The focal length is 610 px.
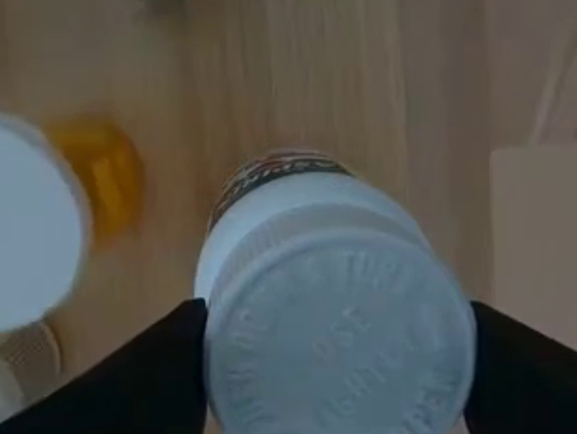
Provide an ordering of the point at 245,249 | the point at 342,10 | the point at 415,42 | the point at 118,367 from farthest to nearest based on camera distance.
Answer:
the point at 415,42
the point at 342,10
the point at 245,249
the point at 118,367

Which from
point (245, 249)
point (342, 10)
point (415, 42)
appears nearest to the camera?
point (245, 249)

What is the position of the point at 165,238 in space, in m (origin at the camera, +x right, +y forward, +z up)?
(-0.039, 0.193, -0.007)

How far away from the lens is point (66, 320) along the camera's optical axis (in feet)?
0.66

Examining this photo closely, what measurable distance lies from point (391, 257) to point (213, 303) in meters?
0.03

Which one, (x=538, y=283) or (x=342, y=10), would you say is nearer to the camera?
(x=342, y=10)

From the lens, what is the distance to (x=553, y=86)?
0.22m

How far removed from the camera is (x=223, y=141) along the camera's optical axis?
0.611 ft

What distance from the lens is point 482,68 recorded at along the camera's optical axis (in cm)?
22.3

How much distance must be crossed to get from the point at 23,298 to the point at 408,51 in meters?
0.16

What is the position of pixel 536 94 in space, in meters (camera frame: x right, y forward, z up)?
(0.092, 0.224, 0.045)

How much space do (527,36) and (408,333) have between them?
165 mm

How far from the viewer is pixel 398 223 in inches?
4.04

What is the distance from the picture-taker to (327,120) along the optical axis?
18.4cm

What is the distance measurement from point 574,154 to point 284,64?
121mm

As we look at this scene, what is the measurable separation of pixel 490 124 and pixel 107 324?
15.5 cm

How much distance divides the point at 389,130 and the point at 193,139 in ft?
0.20

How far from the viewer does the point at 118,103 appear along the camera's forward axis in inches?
7.27

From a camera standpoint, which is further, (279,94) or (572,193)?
(572,193)

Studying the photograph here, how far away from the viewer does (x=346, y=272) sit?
0.09 metres

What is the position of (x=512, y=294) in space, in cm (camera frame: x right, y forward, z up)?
(8.9, 24.0, -3.1)

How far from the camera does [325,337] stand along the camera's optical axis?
0.310ft

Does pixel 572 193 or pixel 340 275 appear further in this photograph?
pixel 572 193
